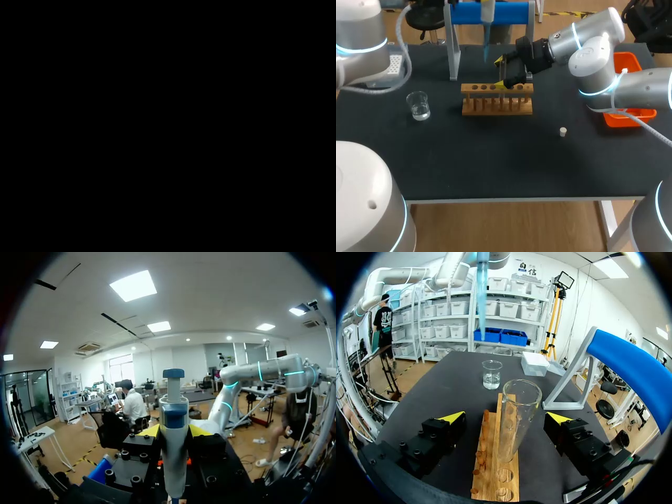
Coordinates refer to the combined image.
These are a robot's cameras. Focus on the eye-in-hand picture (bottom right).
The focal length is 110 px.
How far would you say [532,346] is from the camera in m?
1.775

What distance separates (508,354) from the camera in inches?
81.26

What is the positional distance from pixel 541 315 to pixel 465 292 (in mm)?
1365

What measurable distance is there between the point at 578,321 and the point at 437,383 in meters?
2.784

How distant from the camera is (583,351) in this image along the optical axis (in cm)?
22.0

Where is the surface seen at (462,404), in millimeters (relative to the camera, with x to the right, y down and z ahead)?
(-129, 87, 299)

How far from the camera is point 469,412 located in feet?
0.922

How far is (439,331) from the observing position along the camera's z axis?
162.3 centimetres

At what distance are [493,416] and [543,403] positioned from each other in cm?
16.2

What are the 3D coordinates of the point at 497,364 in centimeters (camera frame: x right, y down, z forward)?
(-3.0, -3.4, 37.3)

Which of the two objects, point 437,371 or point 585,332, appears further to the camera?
point 585,332

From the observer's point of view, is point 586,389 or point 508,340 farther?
point 508,340

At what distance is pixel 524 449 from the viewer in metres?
0.204

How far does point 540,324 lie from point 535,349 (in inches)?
16.77

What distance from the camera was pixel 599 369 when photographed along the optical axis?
214.3cm

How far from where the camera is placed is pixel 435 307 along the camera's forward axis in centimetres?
145.3

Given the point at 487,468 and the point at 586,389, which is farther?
the point at 586,389
